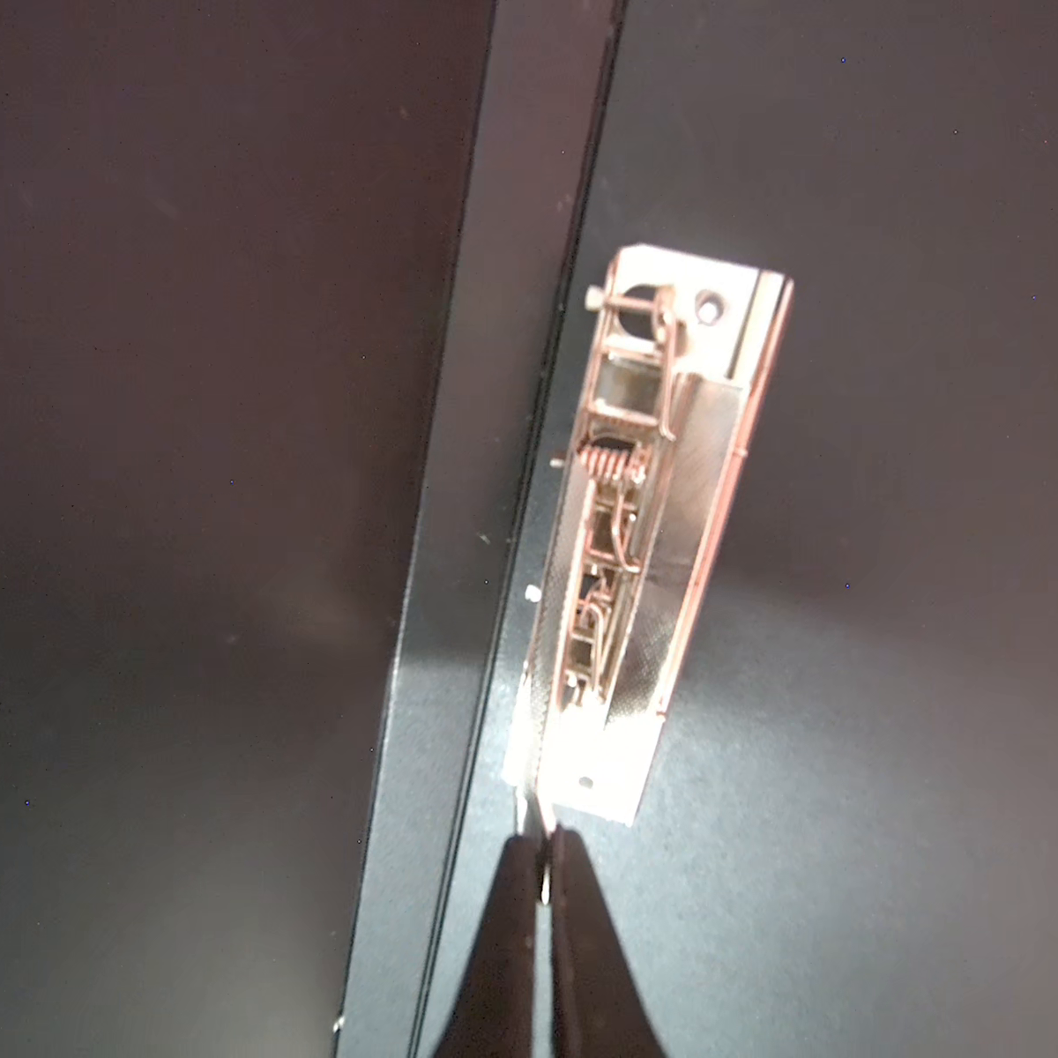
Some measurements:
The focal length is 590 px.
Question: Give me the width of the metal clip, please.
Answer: roughly 2.8 centimetres

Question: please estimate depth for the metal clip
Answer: roughly 9.7 centimetres

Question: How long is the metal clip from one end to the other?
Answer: roughly 9.7 centimetres

